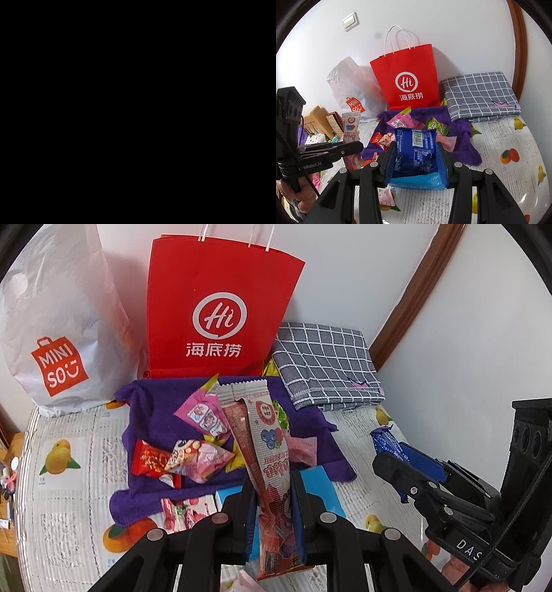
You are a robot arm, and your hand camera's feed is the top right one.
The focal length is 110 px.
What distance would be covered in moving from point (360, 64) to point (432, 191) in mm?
602

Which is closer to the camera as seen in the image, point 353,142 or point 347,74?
point 353,142

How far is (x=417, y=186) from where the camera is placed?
212 millimetres

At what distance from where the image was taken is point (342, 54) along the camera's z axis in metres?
0.392

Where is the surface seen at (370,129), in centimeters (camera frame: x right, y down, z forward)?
(-21.1, 5.8, 46.0)

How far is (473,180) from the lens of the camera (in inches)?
2.37

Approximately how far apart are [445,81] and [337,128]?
92.1cm

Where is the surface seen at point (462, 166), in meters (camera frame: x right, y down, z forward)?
(0.037, 0.039, 0.073)

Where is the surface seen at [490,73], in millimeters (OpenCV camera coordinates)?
(362, -211, 388)

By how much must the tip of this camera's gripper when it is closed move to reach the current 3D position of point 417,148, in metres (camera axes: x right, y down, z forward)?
(0.000, -0.003, -0.019)

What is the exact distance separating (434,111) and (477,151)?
22.8 centimetres

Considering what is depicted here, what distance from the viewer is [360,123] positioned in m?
0.519

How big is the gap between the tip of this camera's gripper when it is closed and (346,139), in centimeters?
11.7

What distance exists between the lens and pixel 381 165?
0.076 meters

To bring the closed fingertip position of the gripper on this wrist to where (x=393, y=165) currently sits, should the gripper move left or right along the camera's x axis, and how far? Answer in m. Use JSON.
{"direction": "left", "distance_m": 0.023}

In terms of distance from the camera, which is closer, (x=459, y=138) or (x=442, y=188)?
(x=442, y=188)

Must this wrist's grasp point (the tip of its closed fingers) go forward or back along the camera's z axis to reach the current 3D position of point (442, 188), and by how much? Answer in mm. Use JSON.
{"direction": "forward", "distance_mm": 81}

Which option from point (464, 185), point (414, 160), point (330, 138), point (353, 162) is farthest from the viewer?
point (330, 138)

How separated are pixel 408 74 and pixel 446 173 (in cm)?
34.8

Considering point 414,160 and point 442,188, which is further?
point 442,188

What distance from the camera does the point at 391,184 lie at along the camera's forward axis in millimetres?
232

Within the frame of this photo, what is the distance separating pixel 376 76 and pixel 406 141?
1.122ft

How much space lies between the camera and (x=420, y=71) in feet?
1.123

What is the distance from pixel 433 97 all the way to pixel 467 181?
37.7 cm

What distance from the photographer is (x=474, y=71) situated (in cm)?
42.0

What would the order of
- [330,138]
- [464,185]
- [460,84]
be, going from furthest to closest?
[330,138] > [460,84] > [464,185]

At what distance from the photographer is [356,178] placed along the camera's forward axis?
0.062 m
